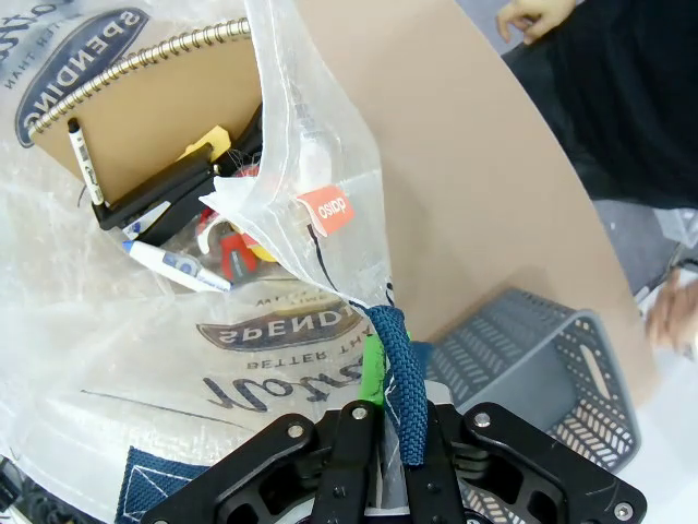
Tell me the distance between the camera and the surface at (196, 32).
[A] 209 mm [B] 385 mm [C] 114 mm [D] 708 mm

[A]

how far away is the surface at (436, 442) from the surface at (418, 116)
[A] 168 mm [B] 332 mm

[B]

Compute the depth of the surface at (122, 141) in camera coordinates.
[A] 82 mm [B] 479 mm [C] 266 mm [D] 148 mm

[C]

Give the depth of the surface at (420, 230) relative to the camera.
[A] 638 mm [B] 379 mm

[B]

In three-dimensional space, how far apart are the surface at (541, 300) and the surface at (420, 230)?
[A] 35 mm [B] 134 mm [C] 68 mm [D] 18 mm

[B]

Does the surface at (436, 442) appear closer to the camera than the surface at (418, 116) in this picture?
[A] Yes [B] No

[A]

